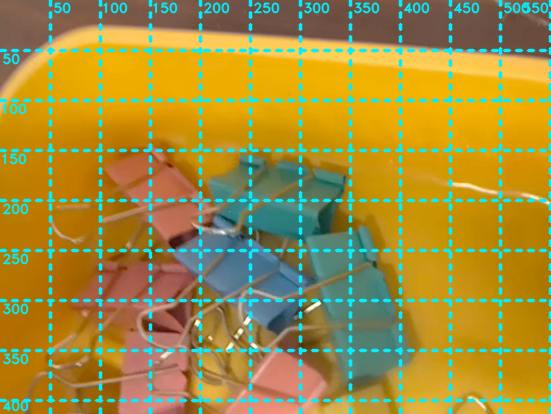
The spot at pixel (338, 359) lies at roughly 18.9 cm from the camera.
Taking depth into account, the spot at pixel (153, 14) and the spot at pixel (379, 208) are 16.3 cm apart.
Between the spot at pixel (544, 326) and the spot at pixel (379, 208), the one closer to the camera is the spot at pixel (544, 326).
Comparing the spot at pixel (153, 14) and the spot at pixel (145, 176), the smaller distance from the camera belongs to the spot at pixel (145, 176).
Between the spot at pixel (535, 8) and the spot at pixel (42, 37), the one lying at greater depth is the spot at pixel (42, 37).
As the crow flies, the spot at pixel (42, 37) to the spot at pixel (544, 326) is 29.9 cm.
